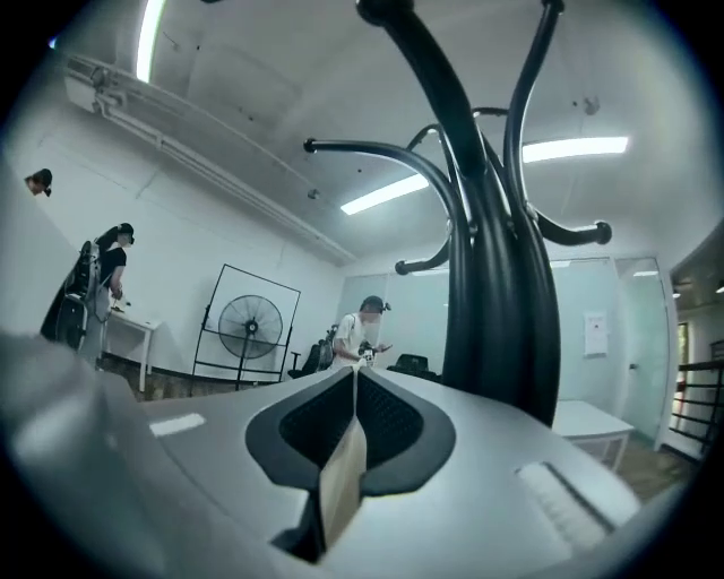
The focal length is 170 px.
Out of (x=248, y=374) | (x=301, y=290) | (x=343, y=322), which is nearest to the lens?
(x=343, y=322)

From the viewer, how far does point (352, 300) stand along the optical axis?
10.858 feet

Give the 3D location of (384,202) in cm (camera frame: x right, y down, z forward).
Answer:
(41.8, -141.5, 278.1)

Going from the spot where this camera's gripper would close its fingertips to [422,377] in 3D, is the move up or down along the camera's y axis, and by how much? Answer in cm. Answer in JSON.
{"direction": "down", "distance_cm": 88.2}

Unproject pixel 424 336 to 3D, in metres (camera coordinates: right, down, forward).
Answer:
(0.889, 0.715, 2.204)

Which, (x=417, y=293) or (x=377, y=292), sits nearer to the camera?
(x=417, y=293)

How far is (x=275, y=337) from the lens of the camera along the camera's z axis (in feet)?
6.934

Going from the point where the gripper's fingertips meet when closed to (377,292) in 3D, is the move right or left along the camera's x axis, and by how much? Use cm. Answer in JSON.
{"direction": "right", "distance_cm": 31.3}

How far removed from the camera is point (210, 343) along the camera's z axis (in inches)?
74.90

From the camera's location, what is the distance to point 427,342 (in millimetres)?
2155

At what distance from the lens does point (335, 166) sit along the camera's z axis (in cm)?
248.9

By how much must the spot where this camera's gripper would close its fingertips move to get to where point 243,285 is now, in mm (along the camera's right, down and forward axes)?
(-1586, -37, 1974)

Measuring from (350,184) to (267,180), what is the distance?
4.832ft

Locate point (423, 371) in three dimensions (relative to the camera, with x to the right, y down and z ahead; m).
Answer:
(0.646, 0.885, 1.563)

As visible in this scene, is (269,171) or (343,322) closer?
(343,322)

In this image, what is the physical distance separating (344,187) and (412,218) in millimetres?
1375

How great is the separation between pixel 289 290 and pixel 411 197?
2469 mm

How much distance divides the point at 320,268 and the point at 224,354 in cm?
231.9

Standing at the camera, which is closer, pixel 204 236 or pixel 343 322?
pixel 343 322

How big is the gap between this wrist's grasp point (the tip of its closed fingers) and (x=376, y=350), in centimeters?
155.7

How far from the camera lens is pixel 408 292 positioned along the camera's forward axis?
2.594 meters

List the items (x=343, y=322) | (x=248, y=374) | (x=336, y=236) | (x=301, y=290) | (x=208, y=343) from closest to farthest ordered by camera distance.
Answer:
(x=343, y=322)
(x=208, y=343)
(x=248, y=374)
(x=301, y=290)
(x=336, y=236)

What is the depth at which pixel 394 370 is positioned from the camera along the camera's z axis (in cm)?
163.8

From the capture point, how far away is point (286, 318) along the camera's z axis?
2.506 m

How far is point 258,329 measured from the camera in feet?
6.421

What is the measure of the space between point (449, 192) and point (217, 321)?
8.499 ft

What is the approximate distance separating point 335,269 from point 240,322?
228.8 cm
